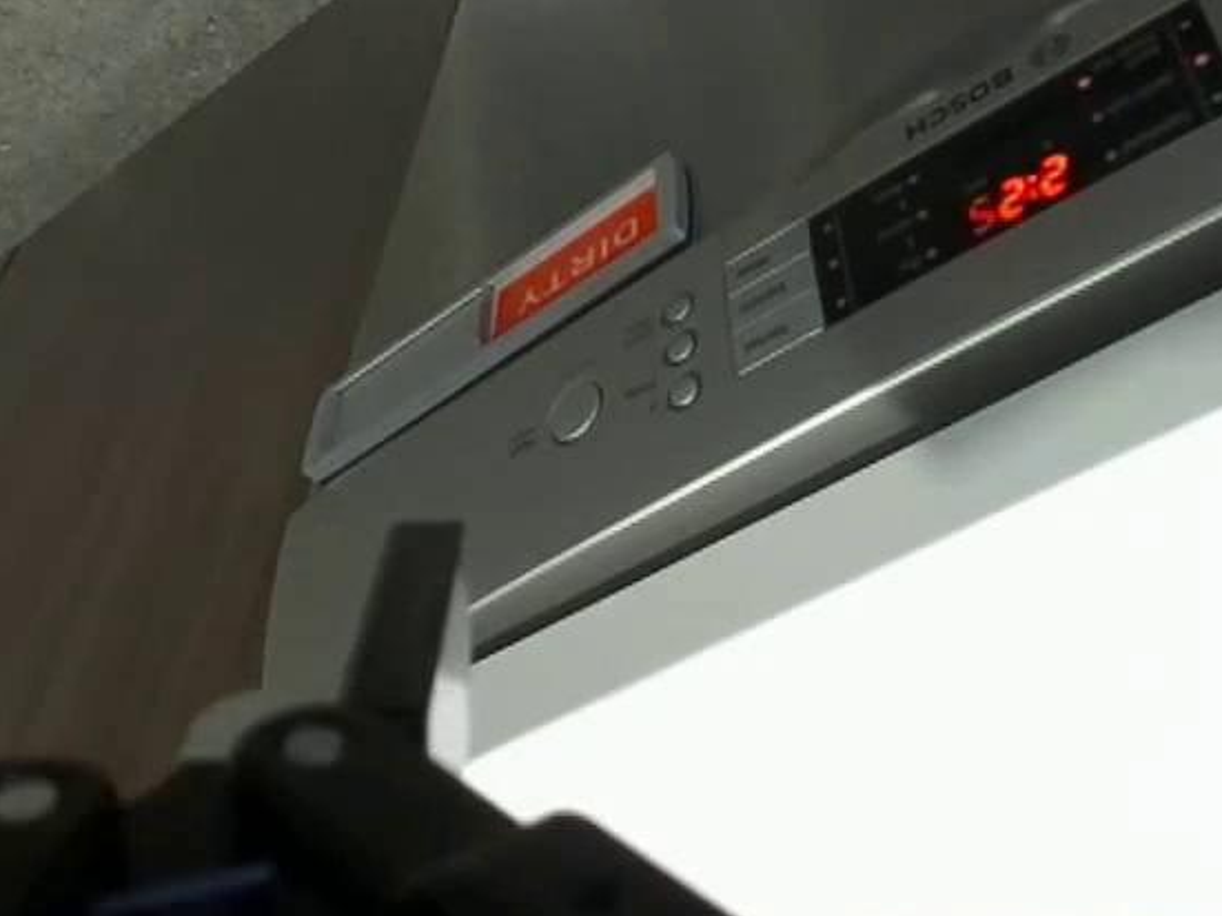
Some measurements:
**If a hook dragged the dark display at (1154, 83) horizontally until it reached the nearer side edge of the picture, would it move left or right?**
right

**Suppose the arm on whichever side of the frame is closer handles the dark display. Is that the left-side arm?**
no

